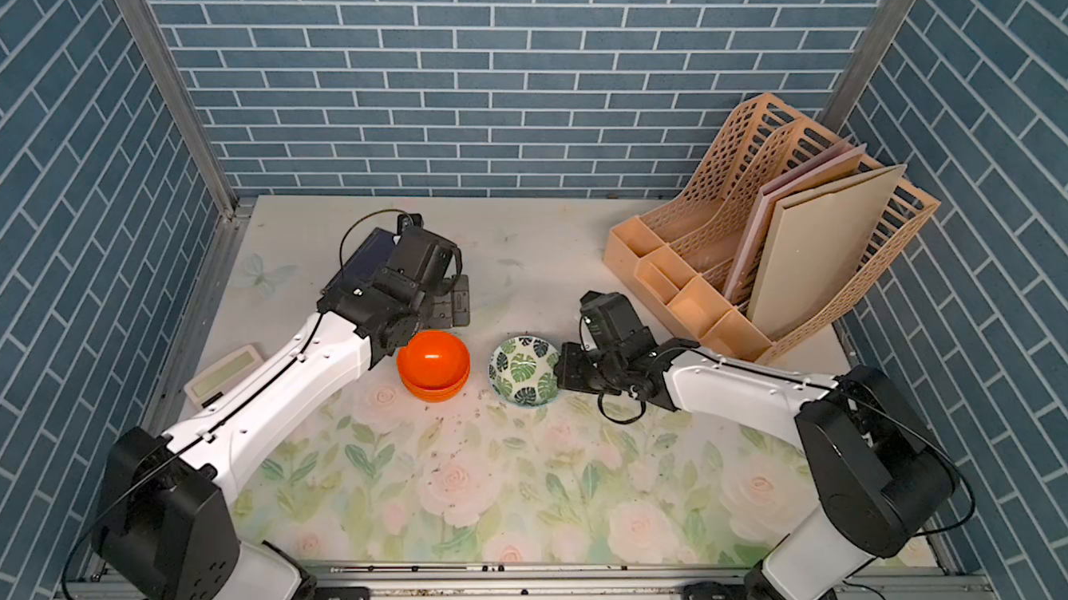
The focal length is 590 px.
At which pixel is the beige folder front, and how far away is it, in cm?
(818, 238), 96.5 cm
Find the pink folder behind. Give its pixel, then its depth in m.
(741, 279), 0.940 m
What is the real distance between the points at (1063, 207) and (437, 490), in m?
0.860
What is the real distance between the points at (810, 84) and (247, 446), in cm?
108.5
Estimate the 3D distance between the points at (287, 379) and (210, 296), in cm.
71.2
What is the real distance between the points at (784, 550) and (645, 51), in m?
0.768
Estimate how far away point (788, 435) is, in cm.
52.9
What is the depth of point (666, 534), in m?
0.825
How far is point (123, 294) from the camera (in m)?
0.919
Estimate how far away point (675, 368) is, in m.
0.649
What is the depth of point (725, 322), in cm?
95.7
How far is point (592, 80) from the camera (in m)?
1.049
